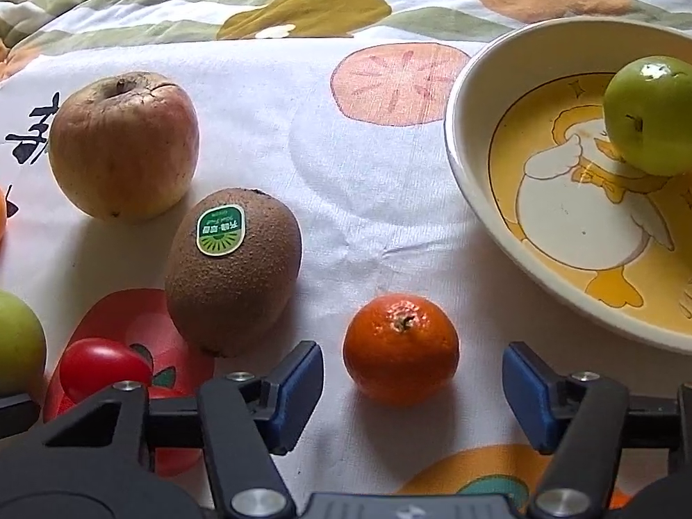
Which edge of the image, left or right, should be trimmed inward to remove the green apple located at (x=661, y=116) while keeping the small mandarin located at (x=400, y=349)?
Answer: right
Which way in the image should the small mandarin located at (x=400, y=349) be dragged so it ends up nearer the green apple located at (x=661, y=116), left or right?
Answer: right
If the picture loses rows of pixels from its bottom, does the small mandarin located at (x=400, y=349) outlast the green apple located at (x=661, y=116)?
Answer: no
